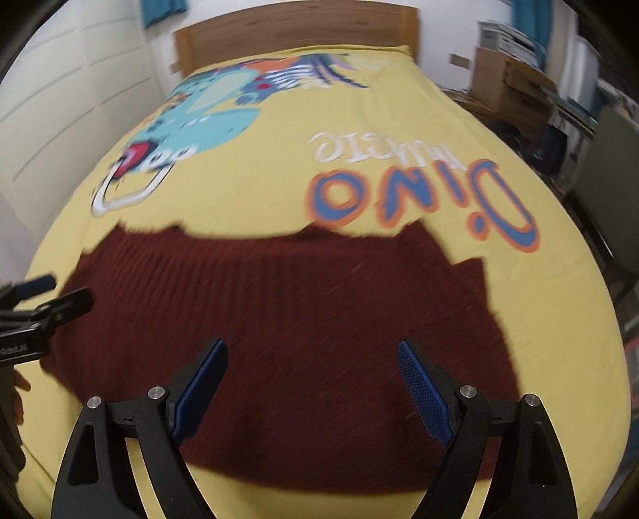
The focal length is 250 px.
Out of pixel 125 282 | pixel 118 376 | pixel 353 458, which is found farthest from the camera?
pixel 125 282

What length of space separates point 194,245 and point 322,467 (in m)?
0.249

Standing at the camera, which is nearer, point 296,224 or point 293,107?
point 296,224

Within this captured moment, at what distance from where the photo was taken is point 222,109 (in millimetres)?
617

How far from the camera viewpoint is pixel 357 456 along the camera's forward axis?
13.2cm

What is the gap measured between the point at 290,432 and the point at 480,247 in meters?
0.272

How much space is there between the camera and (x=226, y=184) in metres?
0.336

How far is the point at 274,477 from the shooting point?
0.124 metres

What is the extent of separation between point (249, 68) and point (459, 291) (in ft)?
4.291

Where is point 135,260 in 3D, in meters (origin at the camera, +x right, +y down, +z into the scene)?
(-0.217, -0.012, 0.238)

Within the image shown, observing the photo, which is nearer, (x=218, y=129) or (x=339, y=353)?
(x=339, y=353)

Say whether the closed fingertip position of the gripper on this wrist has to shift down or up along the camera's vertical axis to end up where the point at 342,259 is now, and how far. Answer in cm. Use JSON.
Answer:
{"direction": "up", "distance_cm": 4.7}

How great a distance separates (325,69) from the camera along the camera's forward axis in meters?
0.815

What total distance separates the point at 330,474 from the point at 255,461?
0.053 m

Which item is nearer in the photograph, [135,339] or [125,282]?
[135,339]

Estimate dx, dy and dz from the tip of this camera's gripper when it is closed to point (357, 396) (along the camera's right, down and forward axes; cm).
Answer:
(2.9, 5.4, 3.1)

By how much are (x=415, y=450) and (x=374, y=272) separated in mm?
153

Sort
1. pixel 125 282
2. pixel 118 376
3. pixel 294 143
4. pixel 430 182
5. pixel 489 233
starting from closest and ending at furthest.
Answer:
pixel 118 376, pixel 125 282, pixel 489 233, pixel 430 182, pixel 294 143

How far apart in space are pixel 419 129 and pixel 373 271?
43.9 cm

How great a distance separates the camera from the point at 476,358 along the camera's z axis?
0.519ft

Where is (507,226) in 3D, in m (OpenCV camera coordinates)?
(0.267, -0.062, 0.262)

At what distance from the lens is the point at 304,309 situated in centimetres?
20.1

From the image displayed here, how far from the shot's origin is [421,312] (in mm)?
189

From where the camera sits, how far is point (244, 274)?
22.1 cm

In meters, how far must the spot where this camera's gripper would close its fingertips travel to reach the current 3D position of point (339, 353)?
0.059

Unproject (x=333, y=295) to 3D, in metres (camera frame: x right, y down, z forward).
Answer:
(0.014, 0.020, 0.206)

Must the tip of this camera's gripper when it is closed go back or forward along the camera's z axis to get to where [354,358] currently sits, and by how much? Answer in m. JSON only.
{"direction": "forward", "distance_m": 0.047}
